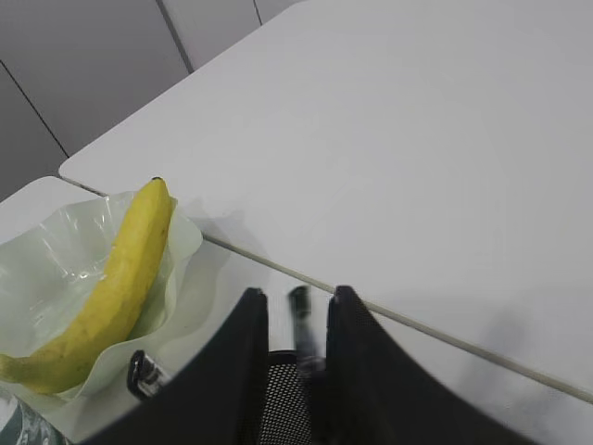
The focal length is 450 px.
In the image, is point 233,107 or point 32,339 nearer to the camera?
point 32,339

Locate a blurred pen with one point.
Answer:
(301, 320)

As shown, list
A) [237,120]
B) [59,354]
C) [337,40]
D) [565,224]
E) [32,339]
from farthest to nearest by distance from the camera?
[337,40], [237,120], [32,339], [565,224], [59,354]

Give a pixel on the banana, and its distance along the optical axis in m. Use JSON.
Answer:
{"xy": [121, 279], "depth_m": 0.367}

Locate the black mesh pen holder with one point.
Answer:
(292, 408)

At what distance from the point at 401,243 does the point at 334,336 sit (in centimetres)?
28.3

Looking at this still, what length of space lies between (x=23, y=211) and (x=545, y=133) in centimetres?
61.2

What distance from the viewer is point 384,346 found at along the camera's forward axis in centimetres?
8.7

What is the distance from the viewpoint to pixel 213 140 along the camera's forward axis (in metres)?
0.603

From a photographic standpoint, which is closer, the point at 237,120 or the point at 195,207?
the point at 195,207

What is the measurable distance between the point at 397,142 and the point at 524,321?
242 millimetres

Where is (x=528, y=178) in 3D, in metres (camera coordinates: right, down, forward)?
(0.198, -0.023, 0.393)

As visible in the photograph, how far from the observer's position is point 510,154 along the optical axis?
16.69 inches

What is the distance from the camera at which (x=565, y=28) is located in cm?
57.6

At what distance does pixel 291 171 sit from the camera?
498 millimetres

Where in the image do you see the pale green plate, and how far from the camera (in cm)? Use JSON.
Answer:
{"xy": [46, 260], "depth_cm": 43.1}

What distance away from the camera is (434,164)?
443 millimetres

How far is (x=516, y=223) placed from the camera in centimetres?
35.9

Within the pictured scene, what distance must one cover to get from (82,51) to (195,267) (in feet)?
3.333

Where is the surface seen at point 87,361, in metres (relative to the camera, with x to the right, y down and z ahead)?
(-0.150, 0.111, 0.326)

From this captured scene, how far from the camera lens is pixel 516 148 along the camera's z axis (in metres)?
0.427
